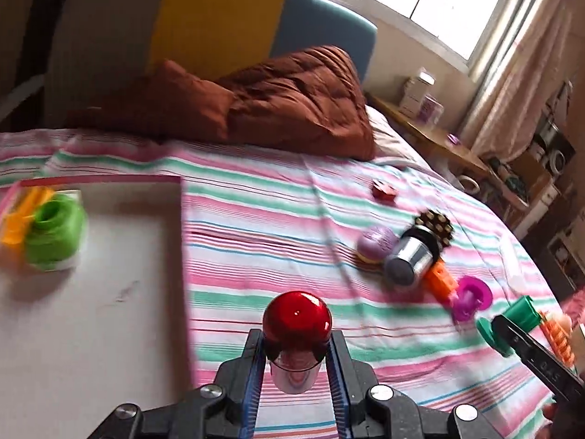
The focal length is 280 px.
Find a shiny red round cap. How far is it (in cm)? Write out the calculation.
Pixel: (297, 320)
Edge pixels: (262, 320), (331, 320)
Size in pixels = 331 − 262 = 69 px
Physical size ≈ 2.6 cm
Depth = focal length × physical size / size in pixels = 280 × 2.6 / 69 = 10.6 cm
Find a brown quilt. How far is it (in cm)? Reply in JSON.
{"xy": [300, 101], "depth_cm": 41.7}
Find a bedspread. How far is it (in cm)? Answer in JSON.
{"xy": [272, 222], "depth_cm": 29.5}
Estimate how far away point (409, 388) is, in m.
0.209
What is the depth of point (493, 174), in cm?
138.0
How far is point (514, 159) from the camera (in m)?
1.390
